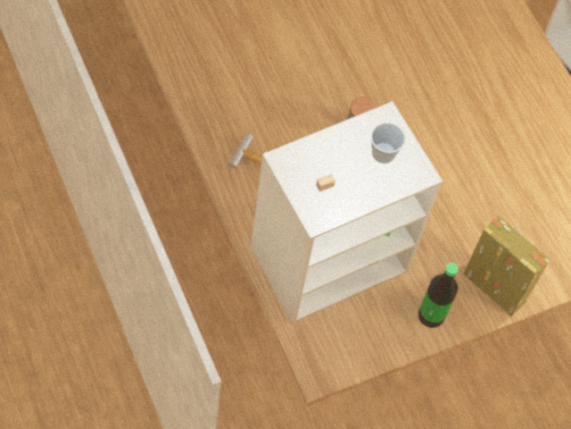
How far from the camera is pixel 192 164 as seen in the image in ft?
15.401

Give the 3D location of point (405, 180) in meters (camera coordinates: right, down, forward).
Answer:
(0.292, -0.082, 3.313)

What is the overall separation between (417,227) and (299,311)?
406mm

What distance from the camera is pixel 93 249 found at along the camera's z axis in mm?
4452

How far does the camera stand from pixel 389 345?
12.045 ft

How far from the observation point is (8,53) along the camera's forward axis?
4845mm

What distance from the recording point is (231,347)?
439.4 centimetres

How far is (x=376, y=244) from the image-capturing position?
360.6 centimetres

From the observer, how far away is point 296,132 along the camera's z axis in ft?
12.985

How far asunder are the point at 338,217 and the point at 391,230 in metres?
0.236

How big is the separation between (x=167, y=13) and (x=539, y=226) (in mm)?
1280

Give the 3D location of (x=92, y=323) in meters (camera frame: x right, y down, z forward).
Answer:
(-0.624, 0.353, 4.393)

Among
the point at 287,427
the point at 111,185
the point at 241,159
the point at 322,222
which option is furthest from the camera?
the point at 287,427

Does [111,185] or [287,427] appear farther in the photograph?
[287,427]

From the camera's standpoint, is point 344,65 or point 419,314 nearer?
point 419,314

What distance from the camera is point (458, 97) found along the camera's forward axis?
4.059 metres

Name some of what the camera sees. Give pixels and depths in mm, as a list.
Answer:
- cup (386, 142): 3350 mm
- bottle (439, 298): 3539 mm

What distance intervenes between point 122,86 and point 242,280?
85.8 centimetres
